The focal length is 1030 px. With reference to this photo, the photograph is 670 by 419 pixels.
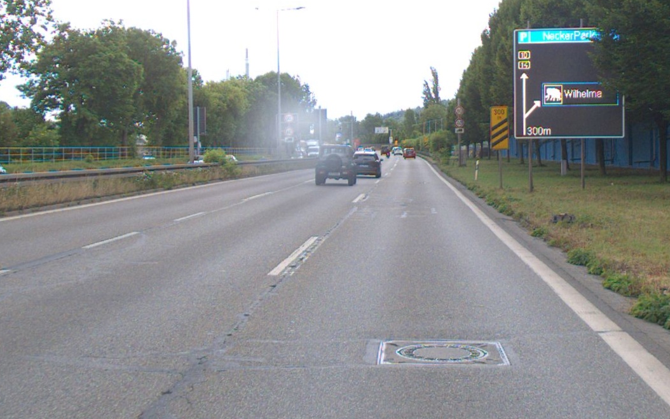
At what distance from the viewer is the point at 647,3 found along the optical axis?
26.1 meters

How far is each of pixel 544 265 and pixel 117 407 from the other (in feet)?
28.0

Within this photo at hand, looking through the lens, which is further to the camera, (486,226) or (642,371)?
(486,226)

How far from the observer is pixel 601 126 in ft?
110

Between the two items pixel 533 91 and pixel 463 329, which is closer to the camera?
pixel 463 329

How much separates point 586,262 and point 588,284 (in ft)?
8.62

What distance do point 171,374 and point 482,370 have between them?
83.6 inches

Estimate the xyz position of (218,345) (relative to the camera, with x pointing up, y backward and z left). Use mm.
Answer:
(-1009, -8216, 897)

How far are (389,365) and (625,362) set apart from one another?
173cm

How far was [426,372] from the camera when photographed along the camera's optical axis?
7123 millimetres

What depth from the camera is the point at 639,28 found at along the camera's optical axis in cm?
2779

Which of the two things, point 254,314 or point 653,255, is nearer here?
point 254,314

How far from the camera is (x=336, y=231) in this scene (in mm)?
19669

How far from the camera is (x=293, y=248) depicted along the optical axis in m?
16.1

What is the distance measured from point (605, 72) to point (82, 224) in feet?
51.7

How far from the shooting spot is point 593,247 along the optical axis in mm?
14438

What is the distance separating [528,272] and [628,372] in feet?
19.2

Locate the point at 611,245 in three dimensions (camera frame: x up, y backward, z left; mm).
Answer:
(-514, -15093, -4133)

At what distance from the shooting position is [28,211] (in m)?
24.3

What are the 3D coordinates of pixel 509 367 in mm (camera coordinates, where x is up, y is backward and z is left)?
(-1074, -7300, -1245)

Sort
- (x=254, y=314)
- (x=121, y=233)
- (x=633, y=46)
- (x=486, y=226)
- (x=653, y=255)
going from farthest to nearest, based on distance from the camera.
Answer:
(x=633, y=46) > (x=486, y=226) > (x=121, y=233) > (x=653, y=255) > (x=254, y=314)

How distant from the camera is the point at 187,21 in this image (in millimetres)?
45028

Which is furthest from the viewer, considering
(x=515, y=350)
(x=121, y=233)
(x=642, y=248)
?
(x=121, y=233)
